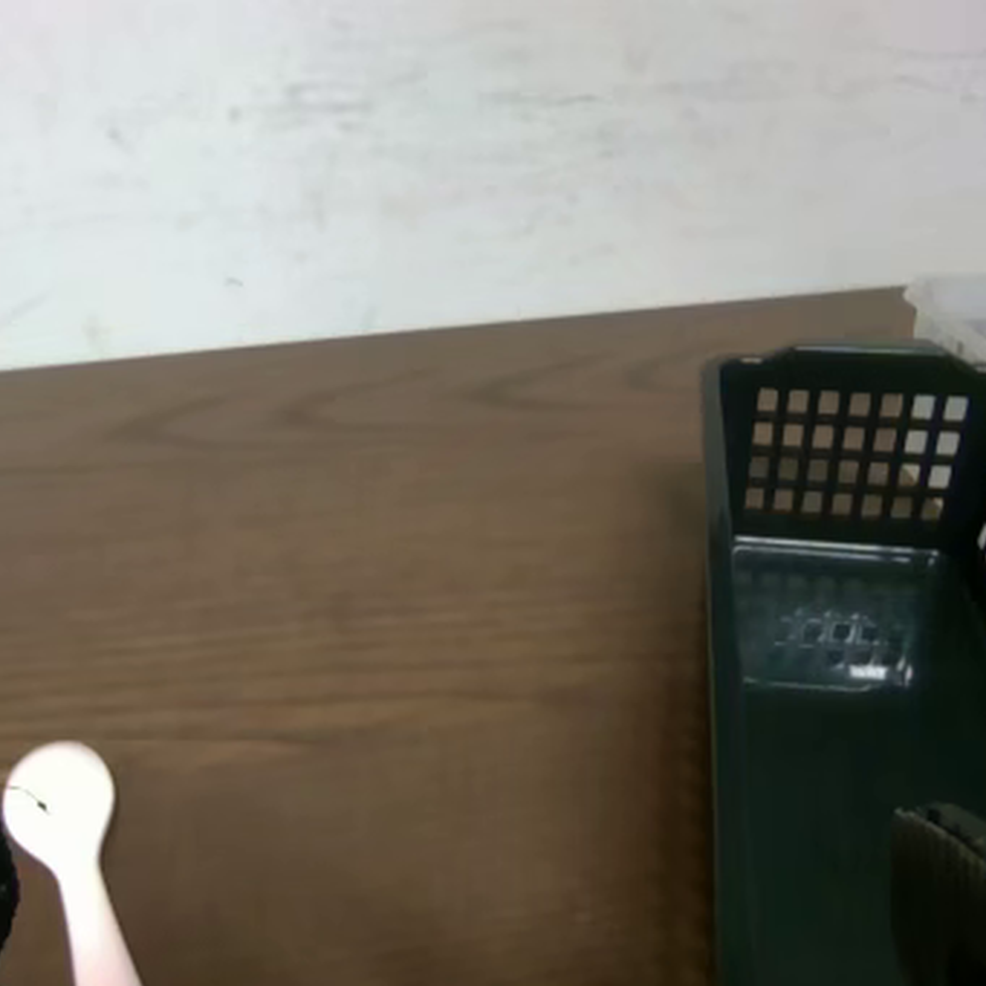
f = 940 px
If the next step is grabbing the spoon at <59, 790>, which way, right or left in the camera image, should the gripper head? left
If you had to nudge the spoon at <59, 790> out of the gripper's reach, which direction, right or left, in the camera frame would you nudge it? left
